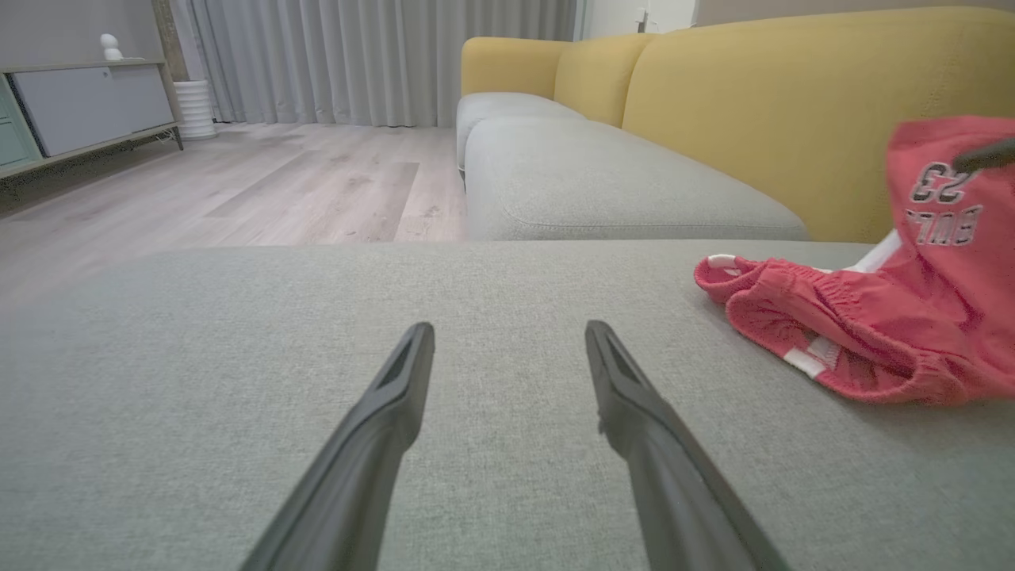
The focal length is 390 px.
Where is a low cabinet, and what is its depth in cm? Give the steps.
Position in the image: (87, 102)
Edges: (85, 64), (91, 150)
Size in the image = √((91 − 85)² + (150 − 64)²) = 86 px
Physical size ≈ 37.5 cm
Distance from the camera = focal length × physical size ÷ size in the image = 390 × 37.5 ÷ 86 = 170.1 cm
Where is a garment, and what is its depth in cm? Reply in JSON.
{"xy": [872, 332], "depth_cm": 20.3}
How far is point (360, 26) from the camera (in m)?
2.903
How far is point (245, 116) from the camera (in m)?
3.131
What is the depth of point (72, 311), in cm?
27.9
